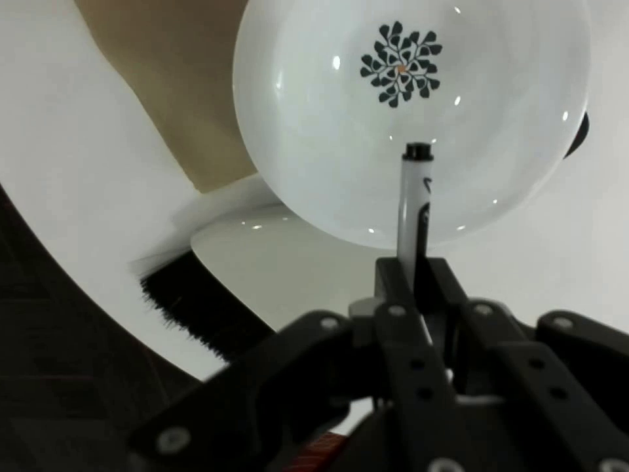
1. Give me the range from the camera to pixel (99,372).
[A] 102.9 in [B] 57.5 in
B
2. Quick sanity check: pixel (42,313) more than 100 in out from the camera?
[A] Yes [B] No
B
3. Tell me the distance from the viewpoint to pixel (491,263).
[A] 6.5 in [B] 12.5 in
B
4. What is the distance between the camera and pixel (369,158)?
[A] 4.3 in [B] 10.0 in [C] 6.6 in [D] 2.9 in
B
